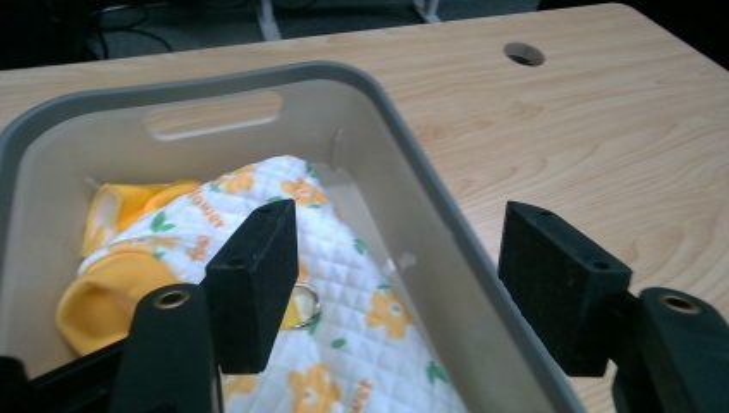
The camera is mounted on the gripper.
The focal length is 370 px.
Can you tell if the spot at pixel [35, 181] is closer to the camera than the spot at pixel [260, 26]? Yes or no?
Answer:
Yes
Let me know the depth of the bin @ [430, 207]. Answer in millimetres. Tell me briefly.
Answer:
Around 195 mm.
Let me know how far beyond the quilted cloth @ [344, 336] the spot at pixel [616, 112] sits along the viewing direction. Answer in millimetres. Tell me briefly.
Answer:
Close to 190 mm.
